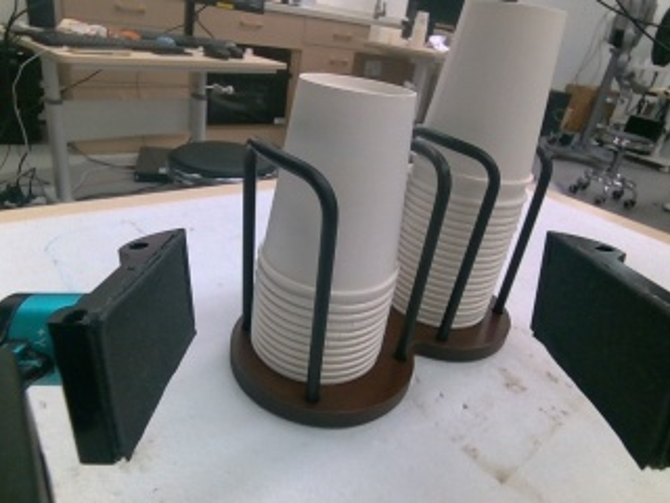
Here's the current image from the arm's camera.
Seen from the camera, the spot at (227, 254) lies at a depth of 36.4 centimetres.
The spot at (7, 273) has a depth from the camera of 29.5 centimetres.
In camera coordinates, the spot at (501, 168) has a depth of 25.7 centimetres.
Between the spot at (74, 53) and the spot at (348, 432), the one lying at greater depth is the spot at (74, 53).
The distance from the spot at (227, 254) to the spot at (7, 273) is 14.9 centimetres.
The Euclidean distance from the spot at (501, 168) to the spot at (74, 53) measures 140.1 centimetres.
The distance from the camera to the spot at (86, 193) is 195.7 centimetres.
